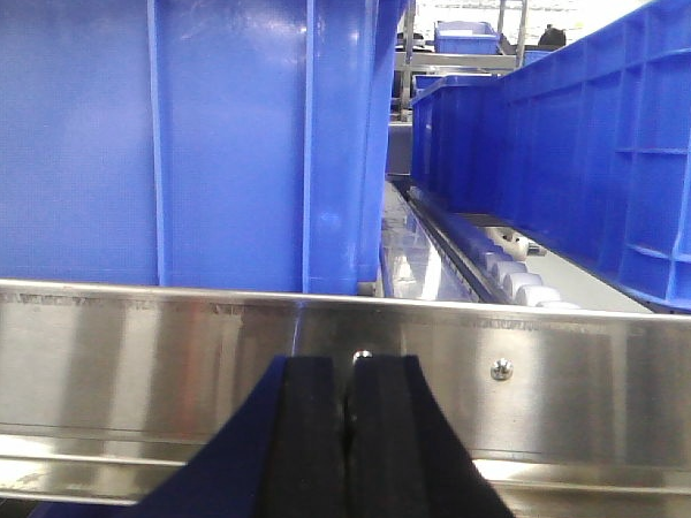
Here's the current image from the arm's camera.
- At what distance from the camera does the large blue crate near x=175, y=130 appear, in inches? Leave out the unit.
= 9.7
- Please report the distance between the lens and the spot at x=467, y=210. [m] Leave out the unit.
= 0.705
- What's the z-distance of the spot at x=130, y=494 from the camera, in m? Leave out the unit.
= 0.252
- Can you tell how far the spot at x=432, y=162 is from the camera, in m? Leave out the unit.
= 0.839
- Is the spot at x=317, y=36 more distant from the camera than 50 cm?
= no
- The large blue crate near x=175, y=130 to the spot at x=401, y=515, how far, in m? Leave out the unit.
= 0.214
